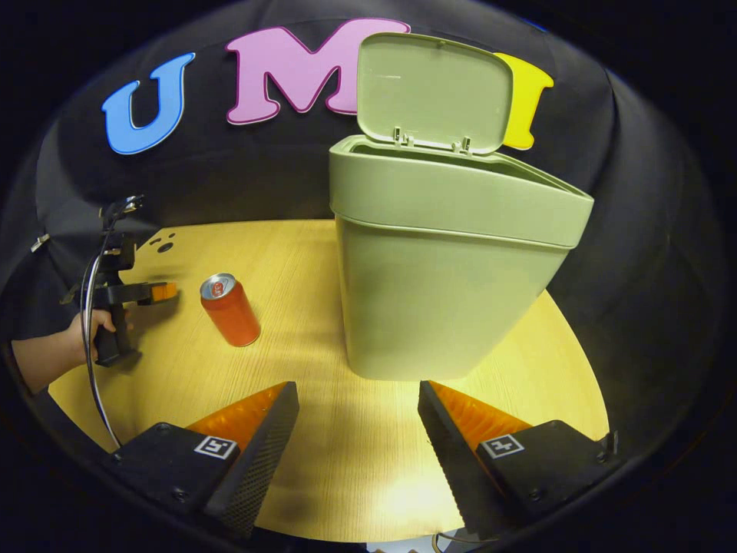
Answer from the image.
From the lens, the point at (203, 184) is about 0.475 m away.
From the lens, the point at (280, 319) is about 0.377 m away.
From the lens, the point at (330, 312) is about 0.395 m away.
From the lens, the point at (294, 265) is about 0.488 m away.
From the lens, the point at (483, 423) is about 0.085 m away.
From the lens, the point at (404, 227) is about 0.138 m away.
